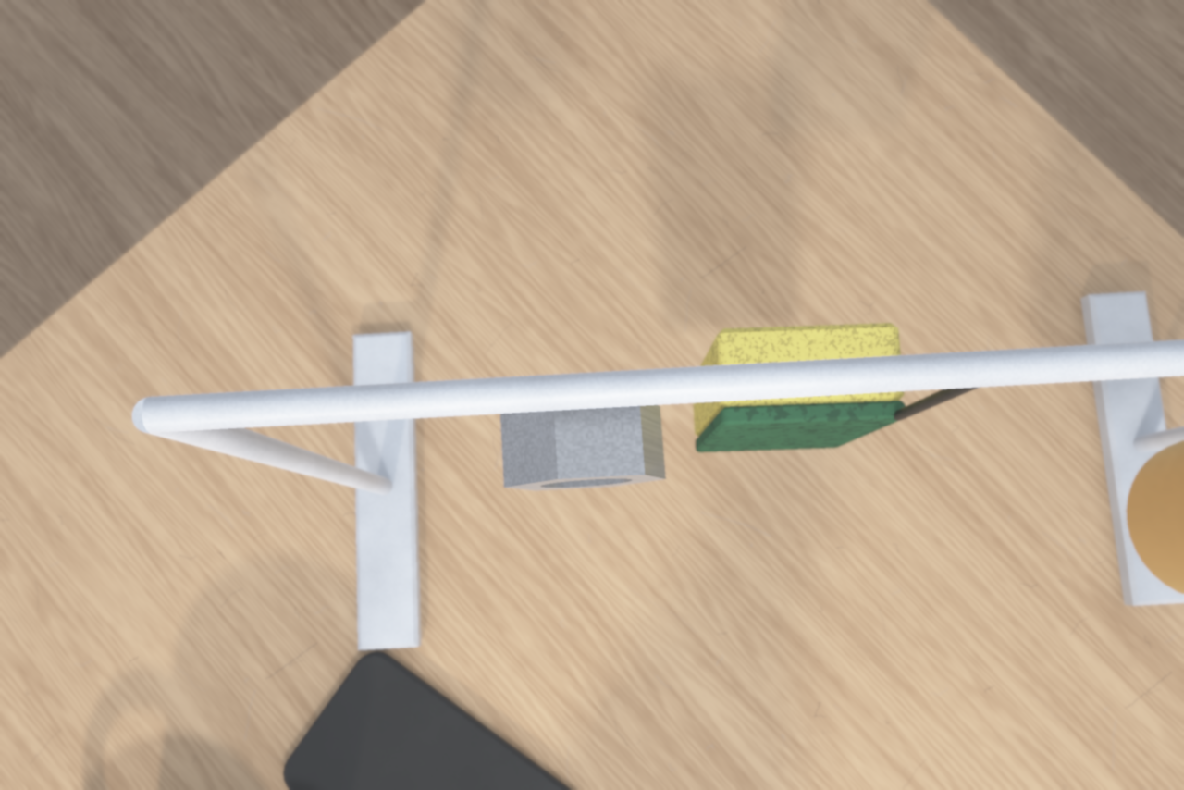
Prompt: From where the camera sits, does the nut near (582, 448) lie nearer than the sponge near (796, 413)? Return a boolean.
Response: True

Prompt: From where the camera sits, does pixel (395, 408) lie nearer than pixel (222, 271)? Return a boolean.
Response: True

Prompt: From where the camera sits, does pixel (1157, 425) lie nearer than pixel (1166, 509)? Return a boolean.
Response: False

Prompt: how far away is the sponge near (796, 413) from the nut near (582, 448)
Use centimetres. A rough figure will do.
Response: Estimated: 10 centimeters.

Prompt: What distance is there between pixel (1157, 425) and pixel (616, 208) in centimetres? A rough figure will do.
Response: Around 30 centimeters.

